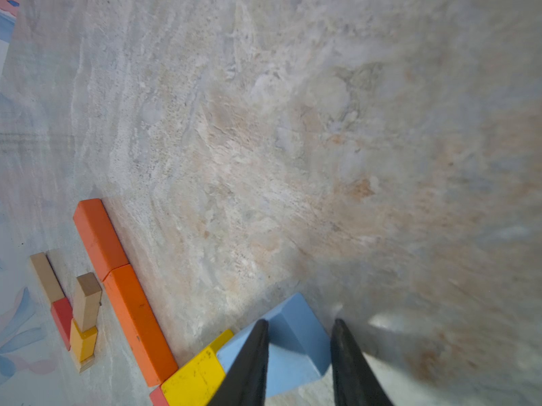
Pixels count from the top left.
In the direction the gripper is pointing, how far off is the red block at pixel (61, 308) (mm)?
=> 149 mm
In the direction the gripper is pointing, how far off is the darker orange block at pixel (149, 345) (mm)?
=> 46 mm
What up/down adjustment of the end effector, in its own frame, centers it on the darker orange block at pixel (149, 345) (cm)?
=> Down by 8.1 cm
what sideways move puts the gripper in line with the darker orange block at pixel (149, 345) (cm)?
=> Left by 11.8 cm
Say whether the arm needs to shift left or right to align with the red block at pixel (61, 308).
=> Left
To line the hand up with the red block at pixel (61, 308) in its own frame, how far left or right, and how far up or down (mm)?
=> Left by 327 mm and down by 167 mm
